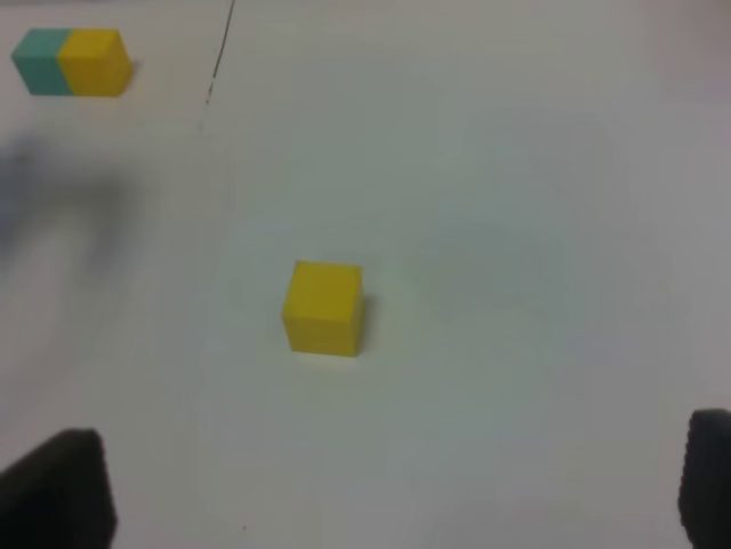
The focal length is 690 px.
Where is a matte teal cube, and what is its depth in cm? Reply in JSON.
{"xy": [34, 56], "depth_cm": 50.8}
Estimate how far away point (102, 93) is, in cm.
53.8
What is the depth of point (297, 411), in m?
0.37
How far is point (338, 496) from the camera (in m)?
0.34
